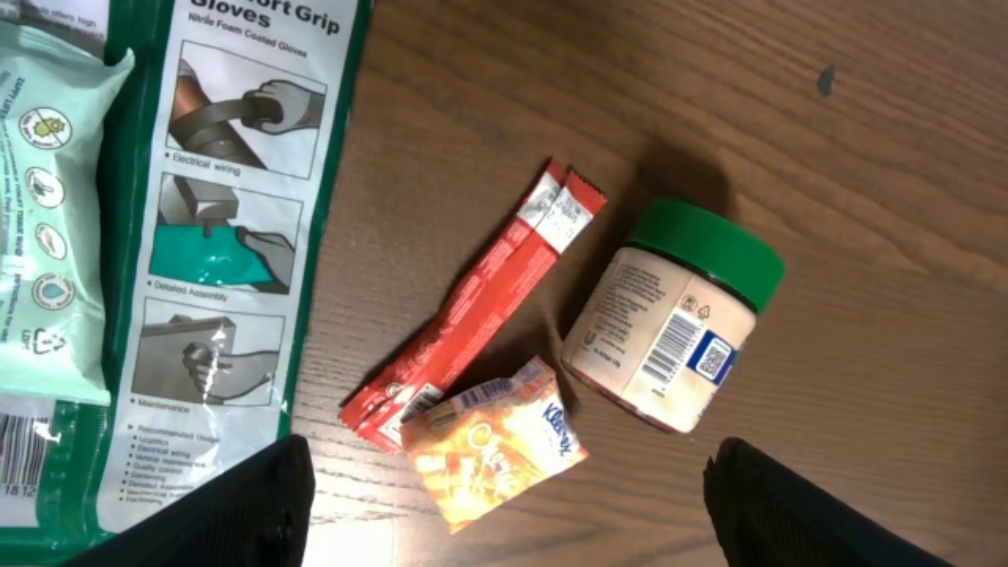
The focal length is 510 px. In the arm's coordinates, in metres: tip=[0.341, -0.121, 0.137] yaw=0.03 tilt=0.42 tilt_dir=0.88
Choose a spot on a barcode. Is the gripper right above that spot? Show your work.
Barcode: at (22, 443)
Going straight down, the gripper lands at: (415, 312)
Error right in the picture: about -0.148 m
Error up in the picture: about -0.042 m
Picture right, in the arm's axes = (cos(yaw), sin(yaw)) = (cos(0.03), sin(0.03)) = (1.000, 0.030)
Picture up, in the arm's axes = (-sin(yaw), cos(yaw)) = (-0.030, 1.000)
Move = error right * picture right + error up * picture up = -0.148 * (1.000, 0.030) + (-0.042) * (-0.030, 1.000) = (-0.147, -0.046) m
Goal = tip + move = (0.341, -0.121) + (-0.147, -0.046) = (0.194, -0.167) m
Length of the move = sqrt((-0.147)^2 + (-0.046)^2) = 0.154 m
Lined up (within 0.02 m)? 0.154 >= 0.02, so no
